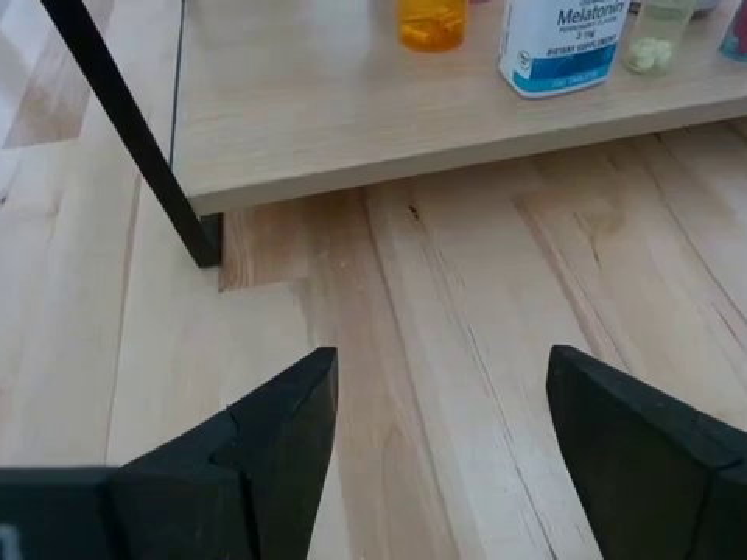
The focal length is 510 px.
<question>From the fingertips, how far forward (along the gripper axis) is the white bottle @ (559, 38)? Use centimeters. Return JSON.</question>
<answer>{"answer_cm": 14.5}</answer>
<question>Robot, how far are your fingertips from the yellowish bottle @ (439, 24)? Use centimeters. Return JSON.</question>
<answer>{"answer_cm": 22.3}</answer>
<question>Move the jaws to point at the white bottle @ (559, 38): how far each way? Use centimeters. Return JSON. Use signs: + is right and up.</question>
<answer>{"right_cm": 5.5, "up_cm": 7.7}</answer>
